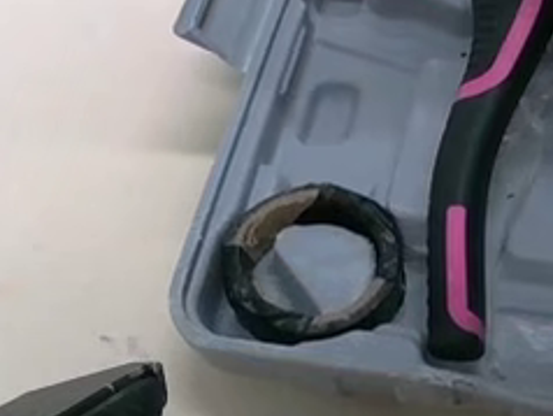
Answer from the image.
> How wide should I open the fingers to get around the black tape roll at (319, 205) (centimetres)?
Approximately 4.2 cm.
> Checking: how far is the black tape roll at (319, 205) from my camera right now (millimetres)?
Approximately 225 mm.
